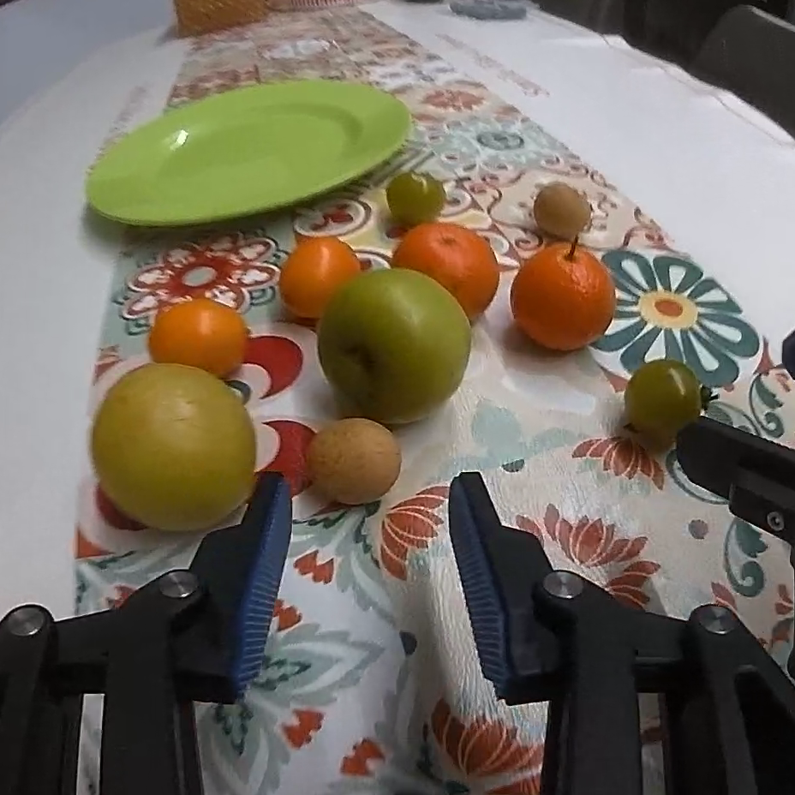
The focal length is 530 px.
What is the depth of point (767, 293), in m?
0.212
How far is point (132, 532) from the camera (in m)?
0.155
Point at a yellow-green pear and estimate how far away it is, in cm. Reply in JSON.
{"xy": [175, 448], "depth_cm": 13.0}
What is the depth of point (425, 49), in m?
0.529
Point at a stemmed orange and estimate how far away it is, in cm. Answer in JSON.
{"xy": [564, 295], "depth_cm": 17.6}
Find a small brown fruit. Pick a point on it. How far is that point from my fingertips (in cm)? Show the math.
Where the fingertips would meet: pixel (368, 489), depth: about 13.1 cm
Small brown fruit: pixel (355, 461), depth: about 14.6 cm
Ahead = object depth - fingertip depth = 14.6 - 13.1 = 1.5 cm
Right of the fingertips: about -0.4 cm
Down from the fingertips: about -0.4 cm
Straight-line distance = sqrt(ahead^2 + right^2 + down^2) = sqrt(1.5^2 + (-0.4)^2 + (-0.4)^2) = 1.6 cm
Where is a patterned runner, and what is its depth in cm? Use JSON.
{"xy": [376, 636], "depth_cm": 12.9}
